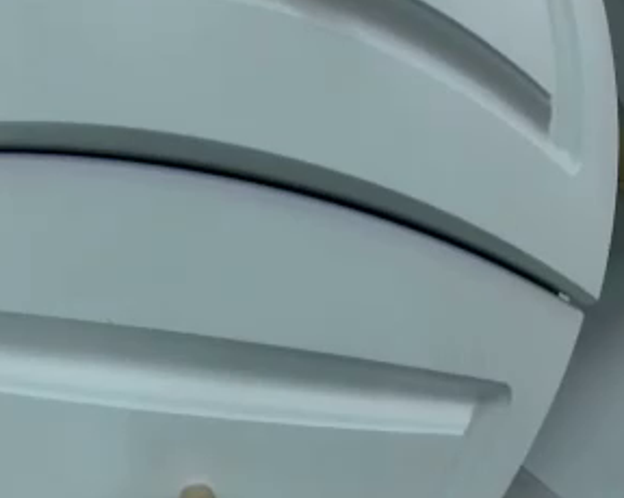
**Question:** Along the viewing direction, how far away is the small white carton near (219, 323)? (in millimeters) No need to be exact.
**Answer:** I can't see the small white carton here.

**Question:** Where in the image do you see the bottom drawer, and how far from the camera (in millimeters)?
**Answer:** (141, 399), 81 millimetres

